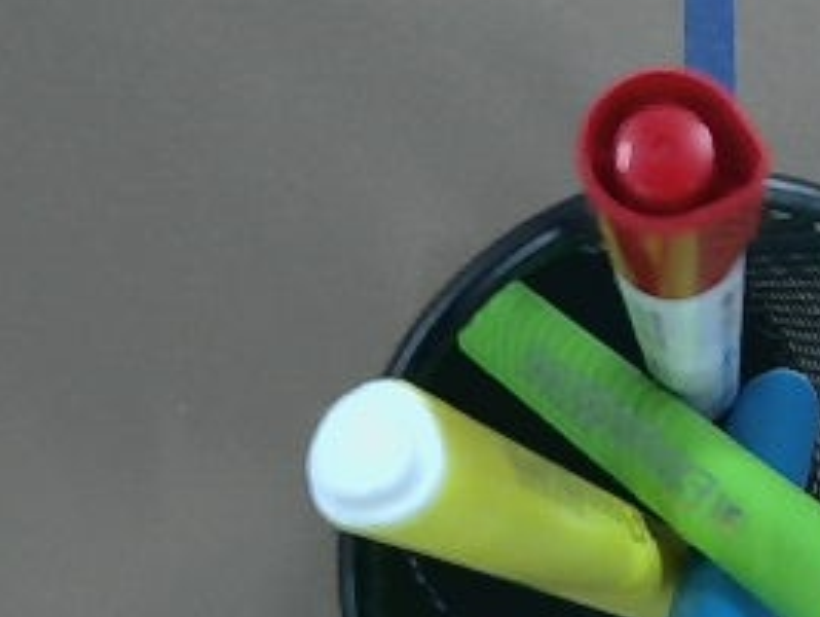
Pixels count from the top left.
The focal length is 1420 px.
If you cut the photo in half but wanted to keep the red cap at (x=670, y=149), which half would you keep, right or left?
(A) left
(B) right
-> B
If the red cap at (x=670, y=149) must leave the photo by the nearest side, which way does it travel, left or right?
(A) right
(B) left
-> A
